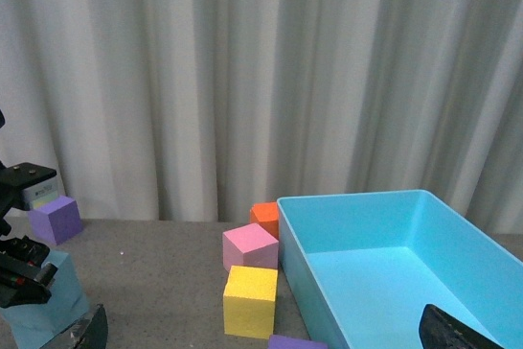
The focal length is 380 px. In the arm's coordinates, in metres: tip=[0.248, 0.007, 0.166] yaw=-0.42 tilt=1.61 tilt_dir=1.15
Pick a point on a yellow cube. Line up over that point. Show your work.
Yellow cube: at (250, 290)
Going straight down, the gripper lands: below the image
Offset right in the image: about 0.017 m
Offset up in the image: about 0.271 m
Image right, in the arm's axes = (cos(yaw), sin(yaw)) = (cos(-0.42), sin(-0.42)) = (0.913, -0.408)
Image up, in the arm's axes = (-sin(yaw), cos(yaw)) = (0.408, 0.913)
Move = offset right * image right + offset up * image up = 0.017 * (0.913, -0.408) + 0.271 * (0.408, 0.913) = (0.126, 0.240) m
Goal = tip + move = (0.248, 0.007) + (0.126, 0.240) = (0.374, 0.247) m
Length of the move = sqrt(0.126^2 + 0.240^2) = 0.271 m
Lined up before the move (within 0.02 m)? 0.271 >= 0.02, so no
